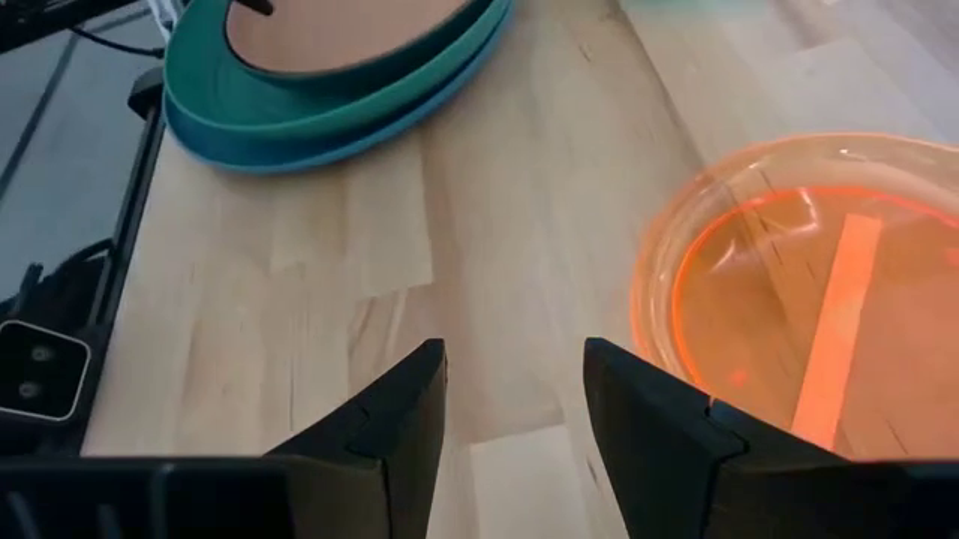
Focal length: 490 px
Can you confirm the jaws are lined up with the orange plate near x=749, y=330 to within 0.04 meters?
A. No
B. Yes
A.
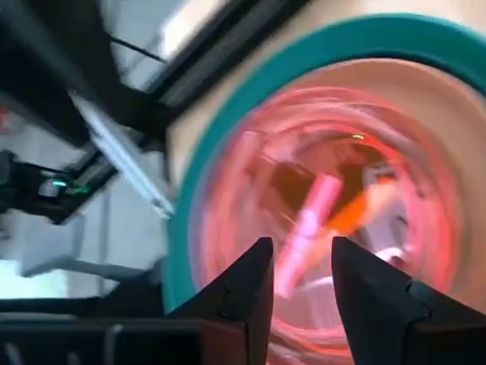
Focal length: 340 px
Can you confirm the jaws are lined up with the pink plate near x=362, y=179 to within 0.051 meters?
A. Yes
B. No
A.
